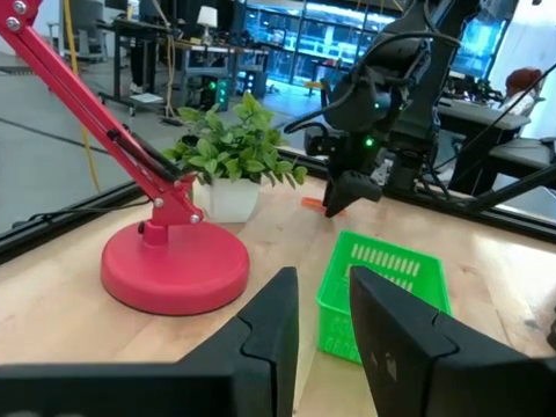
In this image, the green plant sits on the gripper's left.
